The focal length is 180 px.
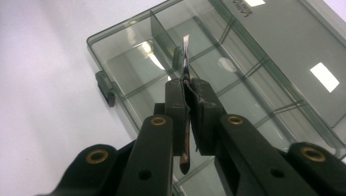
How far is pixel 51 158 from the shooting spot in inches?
6.37

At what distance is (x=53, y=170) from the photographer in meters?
0.159

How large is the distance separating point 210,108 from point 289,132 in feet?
0.473

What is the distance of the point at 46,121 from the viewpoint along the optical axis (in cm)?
17.1

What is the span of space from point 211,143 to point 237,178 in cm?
2.1

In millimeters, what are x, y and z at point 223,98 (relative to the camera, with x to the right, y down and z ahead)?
(54, 1, 187)

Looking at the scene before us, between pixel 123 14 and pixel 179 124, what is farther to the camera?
pixel 123 14

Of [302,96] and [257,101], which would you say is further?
[257,101]

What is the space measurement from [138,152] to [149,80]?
0.444 ft

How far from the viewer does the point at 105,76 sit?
146 millimetres

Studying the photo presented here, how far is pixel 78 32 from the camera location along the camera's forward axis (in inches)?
7.88

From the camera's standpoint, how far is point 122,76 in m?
0.187

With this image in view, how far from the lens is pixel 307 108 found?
0.497 ft

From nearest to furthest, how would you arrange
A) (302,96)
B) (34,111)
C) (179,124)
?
1. (179,124)
2. (302,96)
3. (34,111)

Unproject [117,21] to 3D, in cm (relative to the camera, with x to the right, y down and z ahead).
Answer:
(-6.5, -8.9, 20.7)

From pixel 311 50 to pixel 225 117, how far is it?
0.677 ft

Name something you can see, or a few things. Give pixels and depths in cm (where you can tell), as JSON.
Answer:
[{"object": "latch", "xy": [103, 87], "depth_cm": 14.9}, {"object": "thin flat silvery strip", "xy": [185, 52]}, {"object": "divider", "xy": [161, 32], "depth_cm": 17.1}]

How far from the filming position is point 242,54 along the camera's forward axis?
190mm
